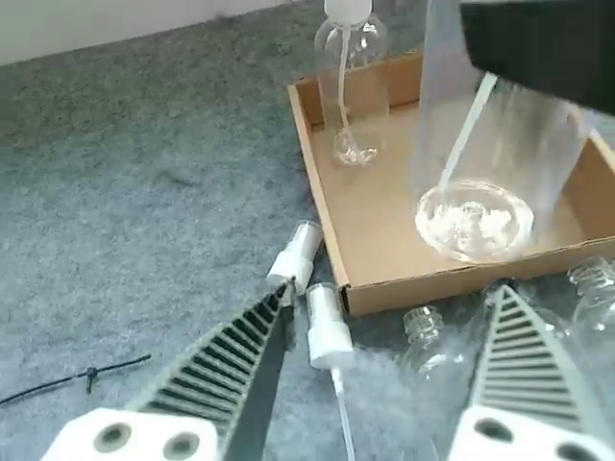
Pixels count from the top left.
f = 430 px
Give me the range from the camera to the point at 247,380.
Roughly 94 millimetres.
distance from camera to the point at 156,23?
Roughly 407 millimetres.
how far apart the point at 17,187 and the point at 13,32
Roughly 169 millimetres.
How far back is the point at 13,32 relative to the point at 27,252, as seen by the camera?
Roughly 97 millimetres.
